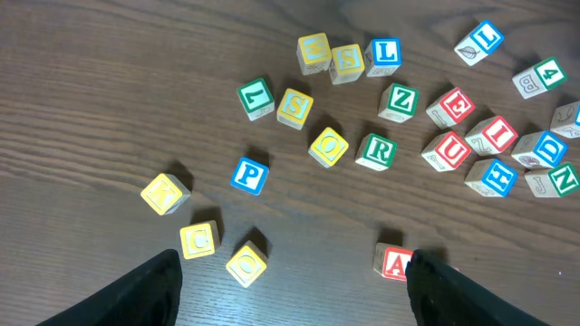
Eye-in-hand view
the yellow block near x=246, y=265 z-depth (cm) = 28.4
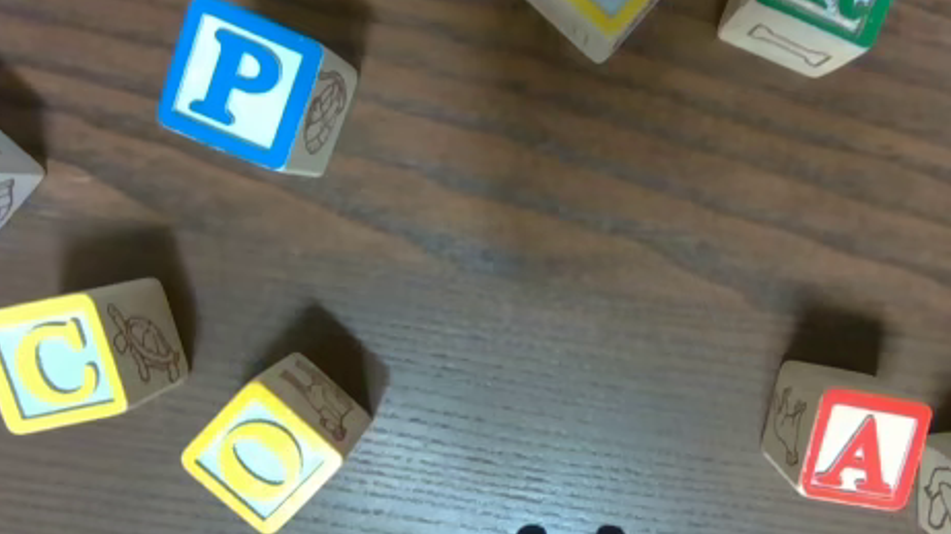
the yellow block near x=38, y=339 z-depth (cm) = 15.5
